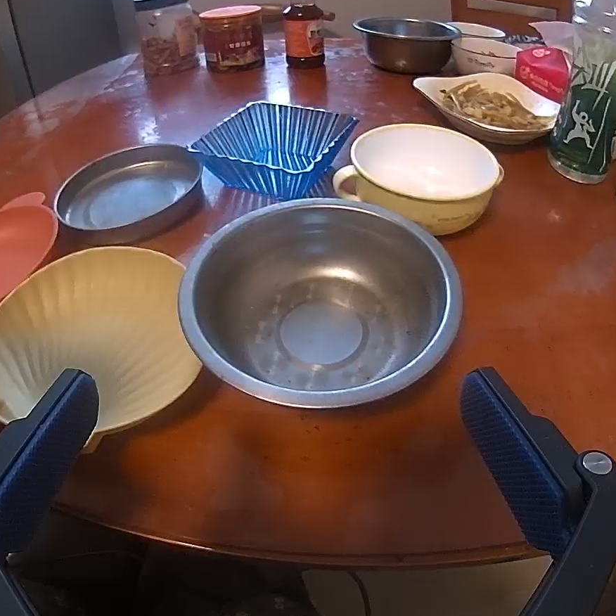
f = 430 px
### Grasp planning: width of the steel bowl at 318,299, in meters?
It's about 0.14 m across.

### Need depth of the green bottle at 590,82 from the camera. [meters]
Approximately 0.30 m.

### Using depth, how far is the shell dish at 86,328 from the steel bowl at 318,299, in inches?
Estimated: 6 in.

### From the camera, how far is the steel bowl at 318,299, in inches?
It's 11 in away.

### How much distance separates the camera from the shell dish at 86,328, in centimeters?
It's 26 cm away.

